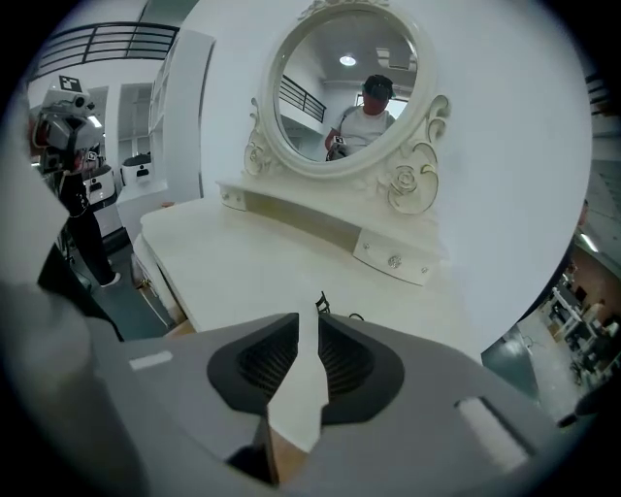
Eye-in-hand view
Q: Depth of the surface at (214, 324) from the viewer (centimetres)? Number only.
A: 17.4
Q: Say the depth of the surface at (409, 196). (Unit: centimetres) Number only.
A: 32.8
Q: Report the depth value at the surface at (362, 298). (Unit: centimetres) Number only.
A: 24.9
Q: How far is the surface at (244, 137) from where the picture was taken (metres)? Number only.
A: 0.589
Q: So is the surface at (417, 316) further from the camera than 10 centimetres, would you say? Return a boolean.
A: true
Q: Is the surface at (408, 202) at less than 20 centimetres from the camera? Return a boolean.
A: false
